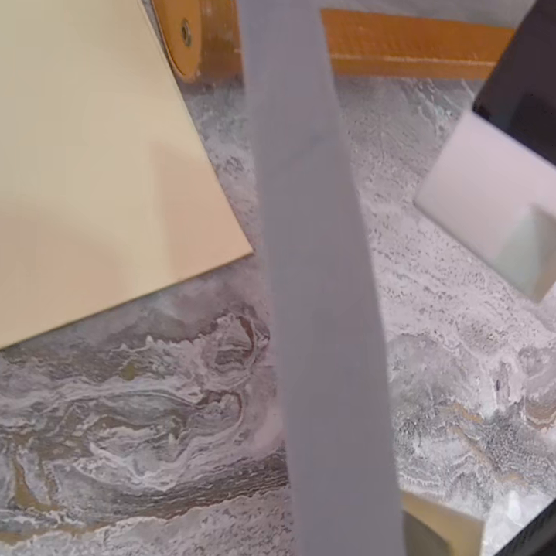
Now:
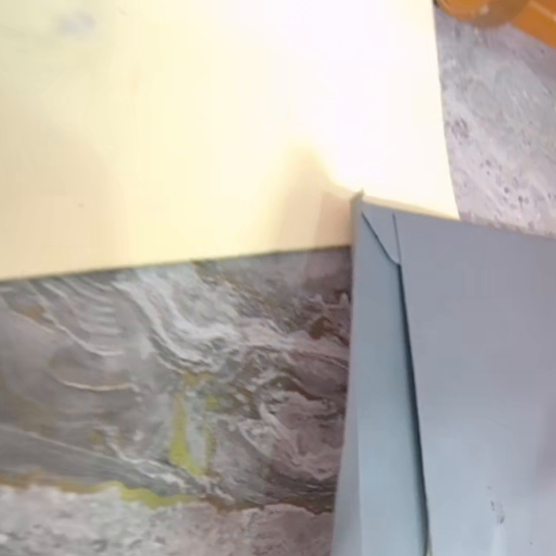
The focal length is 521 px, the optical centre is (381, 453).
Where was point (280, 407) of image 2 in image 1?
[109, 442]
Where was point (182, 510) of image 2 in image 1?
[39, 541]
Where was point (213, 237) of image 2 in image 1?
[10, 327]
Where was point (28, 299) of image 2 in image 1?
out of view
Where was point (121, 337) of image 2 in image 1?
out of view
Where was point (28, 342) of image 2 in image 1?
out of view
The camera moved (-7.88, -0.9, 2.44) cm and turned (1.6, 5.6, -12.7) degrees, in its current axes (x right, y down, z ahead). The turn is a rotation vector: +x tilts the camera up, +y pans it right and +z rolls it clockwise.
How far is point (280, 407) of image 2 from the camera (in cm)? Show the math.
In image 1: (109, 442)
Lens distortion: small
With the camera's turn undone = (109, 442) rotated by (-1.6, -5.6, 12.7) degrees = (50, 388)
Shift in x = 50 - 280 = -230 px
Pixels from centre = 50 - 381 = -331 px
Depth = (focal length · move right - pixels from centre · move ahead) / shift = (521 · (-7.88) - (-331) · 2.44) / (-230) = (-4105.48 - (-807.64)) / (-230) = -3297.84 / (-230) = 14.3 cm
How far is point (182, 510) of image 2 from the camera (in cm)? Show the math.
In image 1: (39, 541)
Lens distortion: small, but non-square pixels can throw off triangulation
Depth ≈ 13.0 cm
